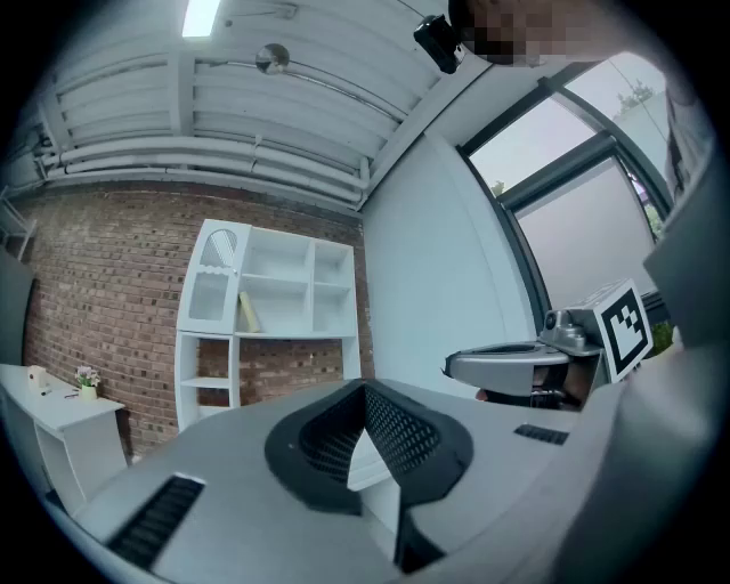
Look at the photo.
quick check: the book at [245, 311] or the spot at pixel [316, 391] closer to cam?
The spot at pixel [316, 391] is in front.
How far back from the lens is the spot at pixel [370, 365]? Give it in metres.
Roughly 1.420 m from the viewpoint.
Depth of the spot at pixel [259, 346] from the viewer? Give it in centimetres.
I'd estimate 102.7 cm.
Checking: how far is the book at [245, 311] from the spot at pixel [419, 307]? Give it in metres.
1.026 m
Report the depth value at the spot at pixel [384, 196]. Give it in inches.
The camera is 60.9 in from the spot at pixel [384, 196].
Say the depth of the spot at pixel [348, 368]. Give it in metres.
1.144 m, roughly.
